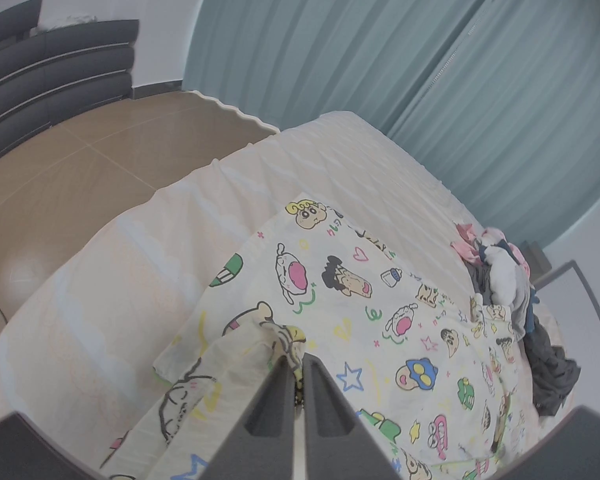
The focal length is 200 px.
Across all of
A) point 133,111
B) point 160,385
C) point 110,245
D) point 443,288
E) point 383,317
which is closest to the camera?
point 160,385

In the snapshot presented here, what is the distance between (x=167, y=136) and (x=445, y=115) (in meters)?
1.597

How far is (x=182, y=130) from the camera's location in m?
1.004

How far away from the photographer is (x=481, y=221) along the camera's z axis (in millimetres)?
1258

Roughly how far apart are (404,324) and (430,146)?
1.346m

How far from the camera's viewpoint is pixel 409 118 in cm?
105.6

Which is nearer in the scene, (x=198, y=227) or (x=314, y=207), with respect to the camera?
(x=198, y=227)

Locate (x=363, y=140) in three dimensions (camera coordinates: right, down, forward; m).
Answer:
(0.223, -0.353, 0.663)

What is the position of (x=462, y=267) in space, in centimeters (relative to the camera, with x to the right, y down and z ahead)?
(38.8, 6.2, 40.5)

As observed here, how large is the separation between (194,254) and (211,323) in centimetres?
6.5

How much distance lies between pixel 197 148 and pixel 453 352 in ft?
4.012

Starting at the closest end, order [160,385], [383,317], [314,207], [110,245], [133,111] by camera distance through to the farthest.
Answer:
[160,385], [110,245], [383,317], [314,207], [133,111]

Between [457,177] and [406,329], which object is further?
[457,177]

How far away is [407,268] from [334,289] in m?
0.138

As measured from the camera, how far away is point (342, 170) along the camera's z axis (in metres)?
0.400

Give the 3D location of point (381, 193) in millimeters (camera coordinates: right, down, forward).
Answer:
(176, -102, 420)

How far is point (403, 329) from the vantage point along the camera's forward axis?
0.205 m

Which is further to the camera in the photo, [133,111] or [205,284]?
[133,111]

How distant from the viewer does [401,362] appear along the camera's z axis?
0.575 ft

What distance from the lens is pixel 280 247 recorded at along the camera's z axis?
20.1cm

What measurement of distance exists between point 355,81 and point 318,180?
1.186 meters

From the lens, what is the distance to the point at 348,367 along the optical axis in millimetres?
145

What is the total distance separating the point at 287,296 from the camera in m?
0.167
